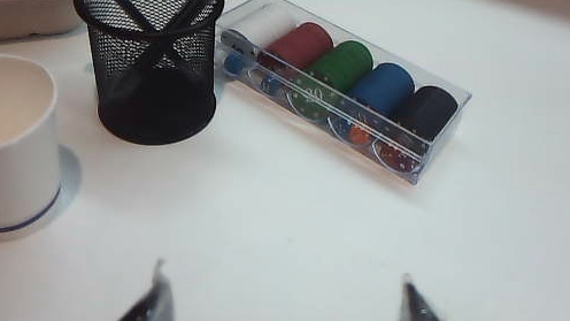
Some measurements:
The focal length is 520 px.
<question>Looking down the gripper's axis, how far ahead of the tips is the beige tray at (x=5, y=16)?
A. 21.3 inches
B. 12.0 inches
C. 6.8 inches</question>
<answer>B</answer>
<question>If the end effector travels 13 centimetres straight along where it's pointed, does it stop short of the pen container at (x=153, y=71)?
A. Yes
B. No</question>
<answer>A</answer>
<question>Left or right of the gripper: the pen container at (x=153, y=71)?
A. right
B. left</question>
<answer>B</answer>
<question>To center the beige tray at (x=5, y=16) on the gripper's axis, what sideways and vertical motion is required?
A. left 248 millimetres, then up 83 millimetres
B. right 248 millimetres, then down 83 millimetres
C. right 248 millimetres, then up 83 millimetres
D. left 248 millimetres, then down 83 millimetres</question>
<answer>D</answer>
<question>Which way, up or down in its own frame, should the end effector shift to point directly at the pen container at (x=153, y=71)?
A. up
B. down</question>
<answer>B</answer>
